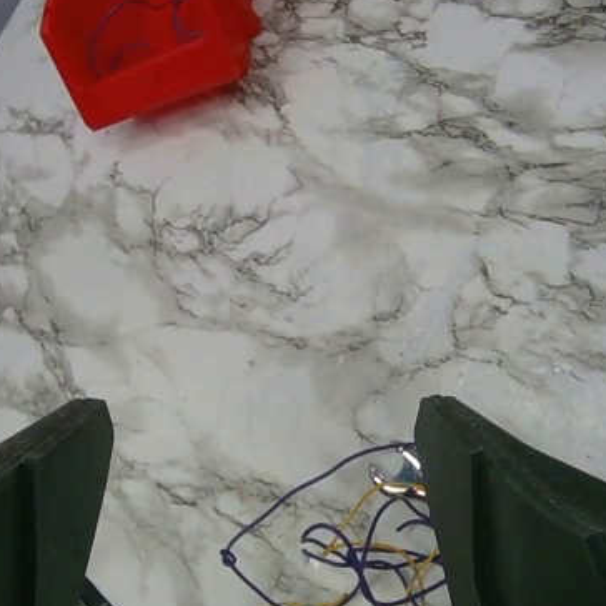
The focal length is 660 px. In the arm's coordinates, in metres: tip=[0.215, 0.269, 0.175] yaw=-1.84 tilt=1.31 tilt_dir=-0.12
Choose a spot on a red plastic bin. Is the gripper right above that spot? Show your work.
Red plastic bin: pixel (152, 22)
Going straight down, the gripper lands at: (453, 502)
Offset right in the picture ≈ -0.180 m
Offset up in the picture ≈ 0.356 m
Picture right, in the arm's axes = (cos(yaw), sin(yaw)) = (cos(-1.84), sin(-1.84)) = (-0.266, -0.964)
Picture up, in the arm's axes = (-sin(yaw), cos(yaw)) = (0.964, -0.266)
Move = offset right * picture right + offset up * picture up = -0.180 * (-0.266, -0.964) + 0.356 * (0.964, -0.266) = (0.391, 0.079) m
Goal = tip + move = (0.215, 0.269) + (0.391, 0.079) = (0.606, 0.348) m
Length of the move = sqrt(0.391^2 + 0.079^2) = 0.399 m
Lined up (within 0.02 m)? 0.399 >= 0.02, so no
